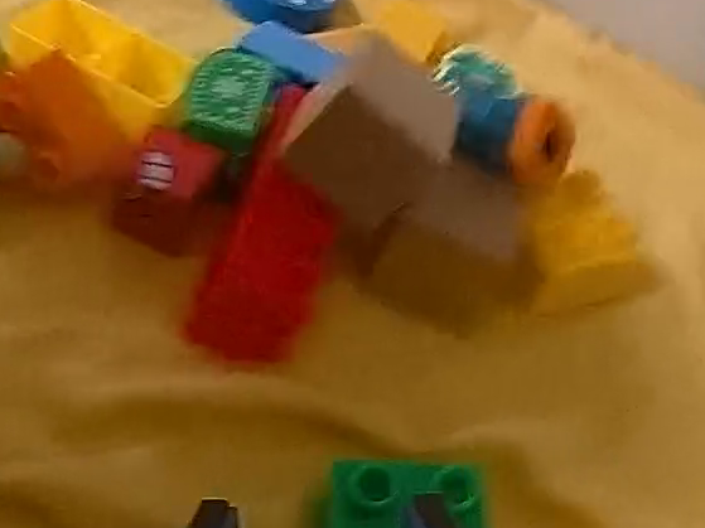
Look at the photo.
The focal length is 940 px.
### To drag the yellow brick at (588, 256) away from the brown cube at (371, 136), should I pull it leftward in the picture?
no

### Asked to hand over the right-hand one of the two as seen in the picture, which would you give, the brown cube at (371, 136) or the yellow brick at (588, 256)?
the yellow brick

